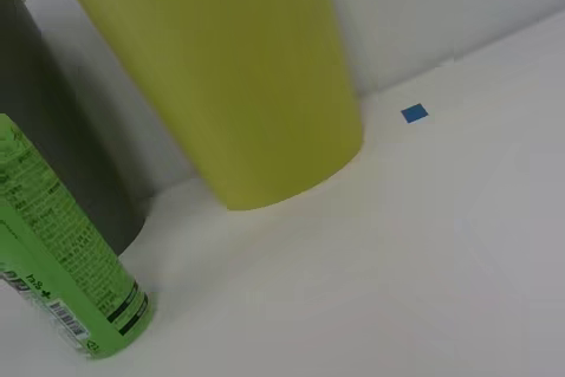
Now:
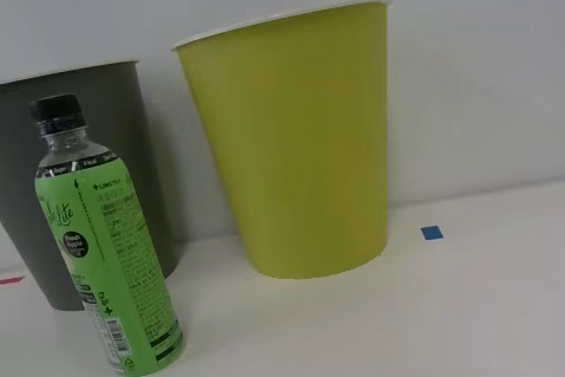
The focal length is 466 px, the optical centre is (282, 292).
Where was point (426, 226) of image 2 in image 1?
[406, 107]
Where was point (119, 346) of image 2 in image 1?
[75, 330]
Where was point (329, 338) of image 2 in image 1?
[307, 265]
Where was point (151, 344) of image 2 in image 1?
[109, 319]
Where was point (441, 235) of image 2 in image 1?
[425, 113]
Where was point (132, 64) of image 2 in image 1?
[14, 0]
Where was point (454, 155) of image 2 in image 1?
[425, 15]
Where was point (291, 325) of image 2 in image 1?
[265, 260]
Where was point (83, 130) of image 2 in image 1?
out of view
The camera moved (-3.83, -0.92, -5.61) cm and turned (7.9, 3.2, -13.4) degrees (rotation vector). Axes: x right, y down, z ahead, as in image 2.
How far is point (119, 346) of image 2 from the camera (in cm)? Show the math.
In image 1: (75, 330)
Lens distortion: small
Corrected for the turn = (75, 330) rotated by (-7.9, -3.2, 13.4) degrees = (29, 342)
Parallax in x = 29 - 119 = -90 px
Pixels from centre = 29 - 282 = -253 px
Depth = (focal length × move right - pixels from centre × move ahead) / parallax = (466 × (-3.83) - (-253) × (-5.61)) / (-90) = (-1784.78 - 1419.33) / (-90) = -3204.11 / (-90) = 35.6 cm
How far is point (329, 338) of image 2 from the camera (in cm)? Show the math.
In image 1: (307, 265)
Lens distortion: small
Corrected for the turn = (307, 265) rotated by (-7.9, -3.2, 13.4) degrees = (279, 332)
Parallax in x = 279 - 329 = -50 px
Pixels from centre = 279 - 282 = -3 px
Depth = (focal length × move right - pixels from centre × move ahead) / parallax = (466 × (-3.83) - (-3) × (-5.61)) / (-50) = (-1784.78 - 16.83) / (-50) = -1801.61 / (-50) = 36.0 cm
